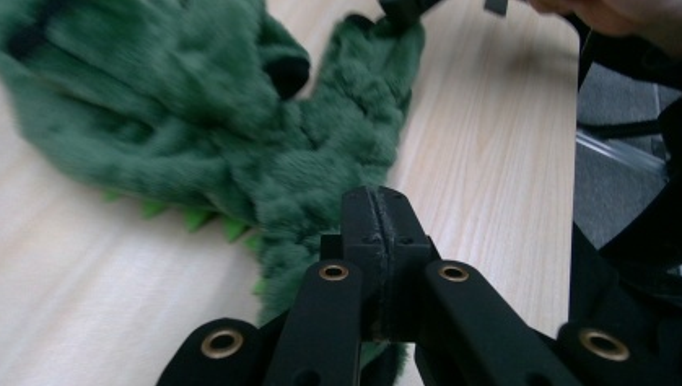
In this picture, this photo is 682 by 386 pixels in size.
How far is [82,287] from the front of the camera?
0.150 meters

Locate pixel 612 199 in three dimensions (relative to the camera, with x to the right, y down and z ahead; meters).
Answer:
(0.832, 0.020, 1.074)

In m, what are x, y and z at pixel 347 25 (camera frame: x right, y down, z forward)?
(0.004, -0.111, 0.233)

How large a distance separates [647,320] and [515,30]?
10.36 inches

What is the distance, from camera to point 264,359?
0.059 m

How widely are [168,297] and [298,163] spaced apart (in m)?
0.083

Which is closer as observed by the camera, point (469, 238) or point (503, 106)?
point (469, 238)

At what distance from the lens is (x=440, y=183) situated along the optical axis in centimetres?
21.3

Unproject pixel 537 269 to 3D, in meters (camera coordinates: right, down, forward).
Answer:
(0.111, 0.043, 0.198)

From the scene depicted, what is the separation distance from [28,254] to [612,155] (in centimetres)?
145.5

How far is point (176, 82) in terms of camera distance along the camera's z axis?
6.38 inches

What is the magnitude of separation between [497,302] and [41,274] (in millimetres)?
178

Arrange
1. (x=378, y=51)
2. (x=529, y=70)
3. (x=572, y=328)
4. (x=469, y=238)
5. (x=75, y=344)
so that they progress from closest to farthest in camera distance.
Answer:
(x=572, y=328) < (x=75, y=344) < (x=469, y=238) < (x=378, y=51) < (x=529, y=70)

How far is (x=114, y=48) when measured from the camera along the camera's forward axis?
16.2 centimetres

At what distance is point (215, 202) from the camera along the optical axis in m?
0.167

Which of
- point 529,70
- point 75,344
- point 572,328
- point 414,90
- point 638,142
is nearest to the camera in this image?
point 572,328

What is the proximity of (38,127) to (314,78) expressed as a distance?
14.9 centimetres

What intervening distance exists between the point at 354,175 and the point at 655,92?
1.719 m

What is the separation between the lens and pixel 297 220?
6.23 inches

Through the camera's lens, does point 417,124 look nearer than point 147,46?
No

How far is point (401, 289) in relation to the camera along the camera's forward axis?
8.5 centimetres

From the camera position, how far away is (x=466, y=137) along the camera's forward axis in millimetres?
236

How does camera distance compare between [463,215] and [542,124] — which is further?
[542,124]
